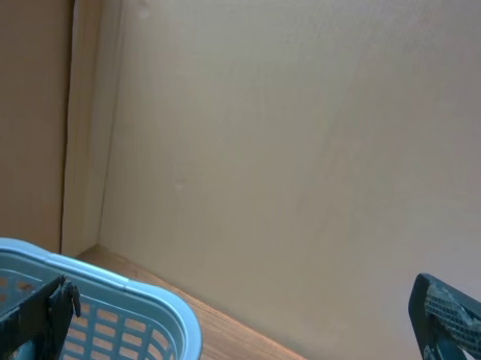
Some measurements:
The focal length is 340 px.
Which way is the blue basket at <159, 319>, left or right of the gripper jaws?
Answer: The blue basket at <159, 319>? left.
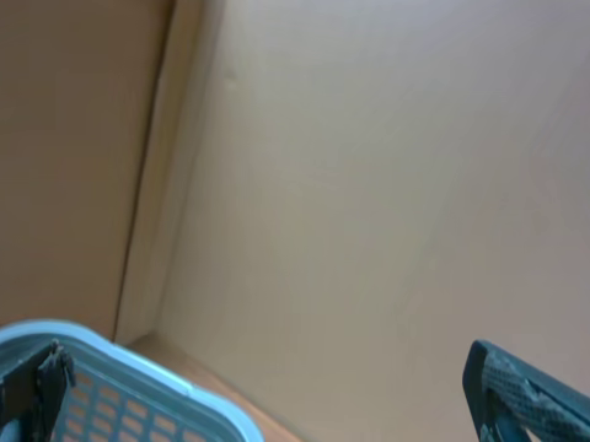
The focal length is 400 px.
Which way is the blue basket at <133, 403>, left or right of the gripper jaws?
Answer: The blue basket at <133, 403>? left.
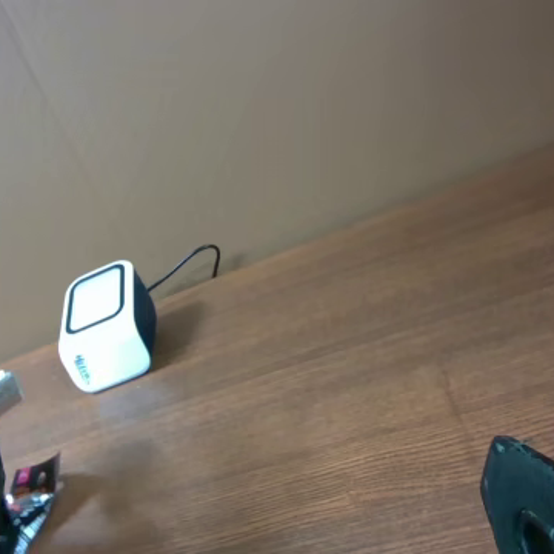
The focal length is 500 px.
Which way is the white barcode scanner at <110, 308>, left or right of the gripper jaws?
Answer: The white barcode scanner at <110, 308>? left.
